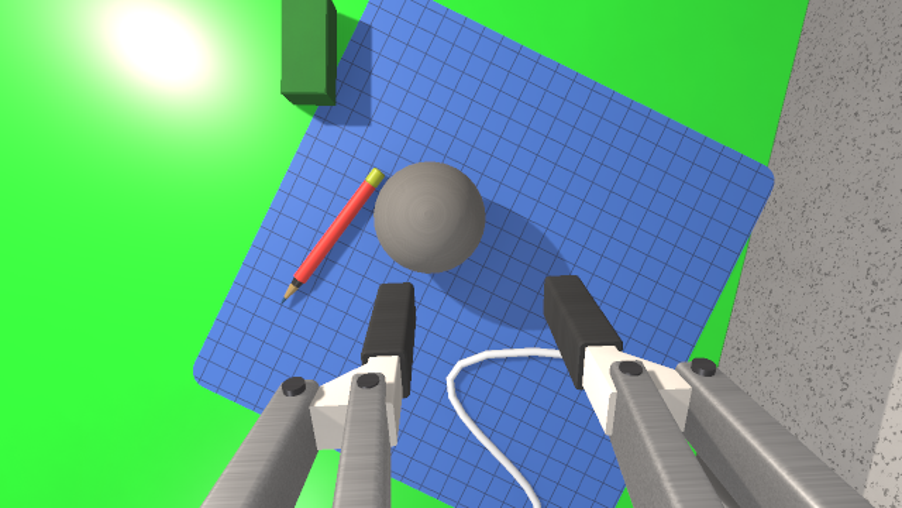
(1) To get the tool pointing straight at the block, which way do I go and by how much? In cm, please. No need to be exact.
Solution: Left: 9 cm, then up: 7 cm.
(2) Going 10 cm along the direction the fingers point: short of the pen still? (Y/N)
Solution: Y.
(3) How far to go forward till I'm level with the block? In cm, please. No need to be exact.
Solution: Around 18 cm.
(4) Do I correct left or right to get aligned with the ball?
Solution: Left.
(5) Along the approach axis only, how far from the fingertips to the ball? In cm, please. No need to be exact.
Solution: Around 11 cm.
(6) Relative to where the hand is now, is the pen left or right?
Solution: Left.
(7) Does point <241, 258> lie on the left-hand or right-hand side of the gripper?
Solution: Left.
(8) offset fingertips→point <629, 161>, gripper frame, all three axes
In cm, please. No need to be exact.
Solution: Right: 12 cm, then up: 1 cm, then forward: 18 cm.
